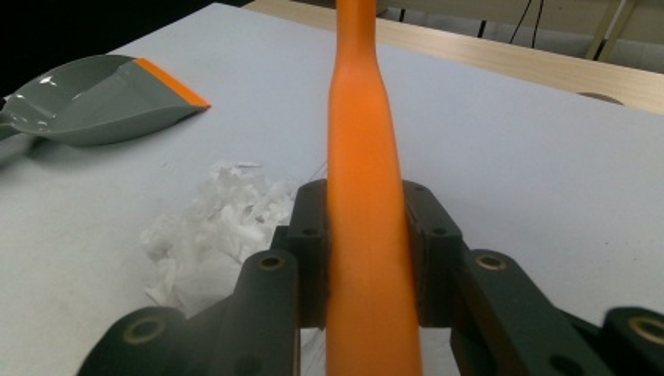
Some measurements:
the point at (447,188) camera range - 9.1 in
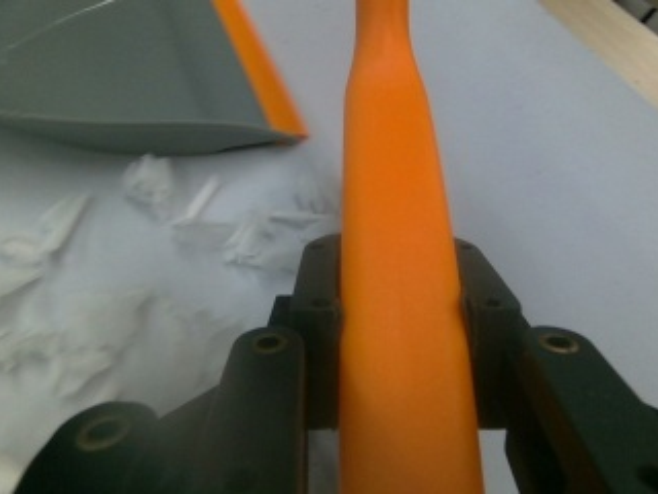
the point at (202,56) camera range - 8.4 in
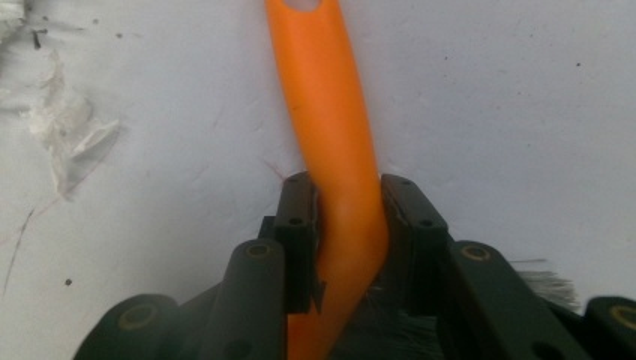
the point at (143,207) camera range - 4.3 in
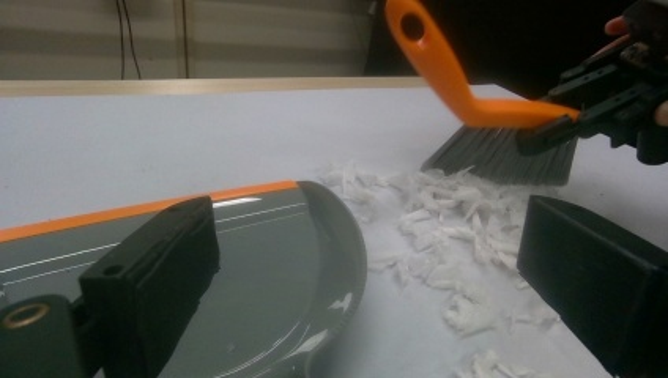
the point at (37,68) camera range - 42.4 in
